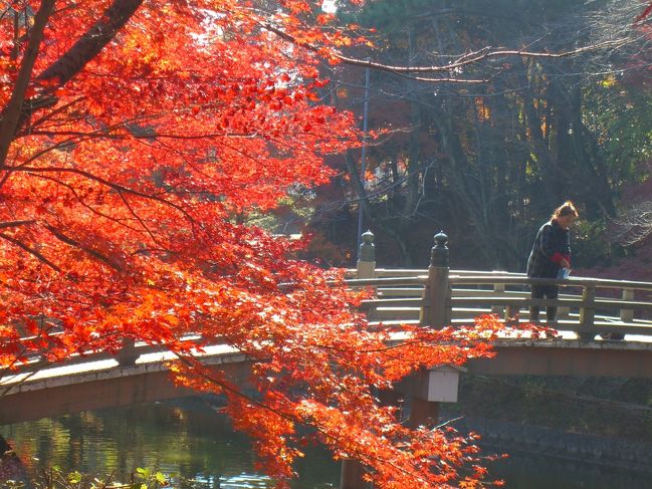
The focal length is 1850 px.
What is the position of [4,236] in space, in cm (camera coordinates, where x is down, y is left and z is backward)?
(-5, 199, -1148)

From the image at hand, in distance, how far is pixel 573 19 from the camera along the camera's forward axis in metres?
44.9

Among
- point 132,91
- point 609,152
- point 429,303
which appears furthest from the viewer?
point 609,152

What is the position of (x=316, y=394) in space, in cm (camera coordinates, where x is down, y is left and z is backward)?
(124, 8, -1540)

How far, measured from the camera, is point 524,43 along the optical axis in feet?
150

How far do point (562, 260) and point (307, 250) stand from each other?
28.5 metres

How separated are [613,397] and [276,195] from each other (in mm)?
26365

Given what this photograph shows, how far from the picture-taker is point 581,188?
1850 inches

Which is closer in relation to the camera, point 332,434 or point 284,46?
point 332,434

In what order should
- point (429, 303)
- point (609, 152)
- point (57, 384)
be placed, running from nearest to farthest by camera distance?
point (57, 384), point (429, 303), point (609, 152)

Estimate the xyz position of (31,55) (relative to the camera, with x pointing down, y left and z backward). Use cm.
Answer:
(-96, 149, -938)

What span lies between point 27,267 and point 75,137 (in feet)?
5.11

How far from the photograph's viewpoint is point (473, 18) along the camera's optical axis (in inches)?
2010

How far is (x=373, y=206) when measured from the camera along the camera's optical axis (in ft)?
181

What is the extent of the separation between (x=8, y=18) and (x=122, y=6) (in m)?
1.85

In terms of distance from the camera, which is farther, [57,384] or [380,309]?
[380,309]

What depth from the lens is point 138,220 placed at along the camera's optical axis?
14365 millimetres

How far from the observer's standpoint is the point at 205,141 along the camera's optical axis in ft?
48.5

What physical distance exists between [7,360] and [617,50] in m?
32.1

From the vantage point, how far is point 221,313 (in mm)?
13067

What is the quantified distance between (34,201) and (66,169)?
191 cm

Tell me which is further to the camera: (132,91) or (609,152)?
(609,152)

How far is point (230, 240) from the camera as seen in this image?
14760 millimetres
